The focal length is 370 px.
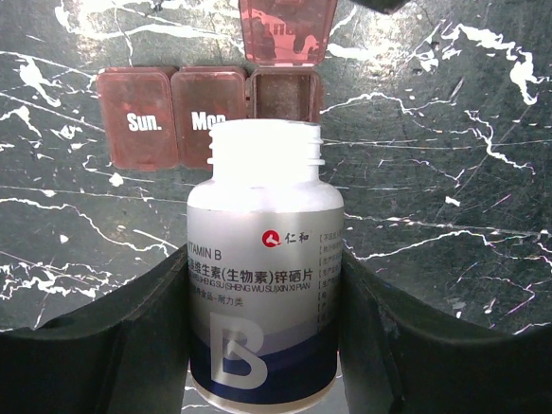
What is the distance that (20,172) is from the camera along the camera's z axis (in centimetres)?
17.7

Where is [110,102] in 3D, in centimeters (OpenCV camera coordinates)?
(-6.4, -4.0, 14.1)

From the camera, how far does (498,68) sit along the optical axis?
6.20 inches

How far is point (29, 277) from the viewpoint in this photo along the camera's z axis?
0.676 ft

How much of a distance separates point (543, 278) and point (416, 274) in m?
0.072

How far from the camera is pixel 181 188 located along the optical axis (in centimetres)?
18.2

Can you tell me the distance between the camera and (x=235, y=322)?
102mm

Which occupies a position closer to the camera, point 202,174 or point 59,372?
point 59,372

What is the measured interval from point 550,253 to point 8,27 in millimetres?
281

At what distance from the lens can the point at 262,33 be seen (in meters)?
0.116

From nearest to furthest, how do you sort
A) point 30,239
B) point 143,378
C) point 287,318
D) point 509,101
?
point 143,378, point 287,318, point 509,101, point 30,239

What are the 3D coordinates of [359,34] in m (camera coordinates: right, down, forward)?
(0.034, -0.070, 0.151)

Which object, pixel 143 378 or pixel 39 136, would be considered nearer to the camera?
pixel 143 378

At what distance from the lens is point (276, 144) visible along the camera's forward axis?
0.102 meters

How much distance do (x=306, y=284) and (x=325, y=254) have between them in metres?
0.010

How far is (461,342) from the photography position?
0.052m

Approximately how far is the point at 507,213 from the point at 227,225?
0.518 ft

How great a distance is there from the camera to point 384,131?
0.169m

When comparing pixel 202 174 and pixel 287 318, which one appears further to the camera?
pixel 202 174

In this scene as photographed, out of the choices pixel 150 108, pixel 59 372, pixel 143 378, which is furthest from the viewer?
pixel 150 108

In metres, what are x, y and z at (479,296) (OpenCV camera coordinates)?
(0.117, 0.051, 0.213)

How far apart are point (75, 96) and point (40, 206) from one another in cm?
6.3
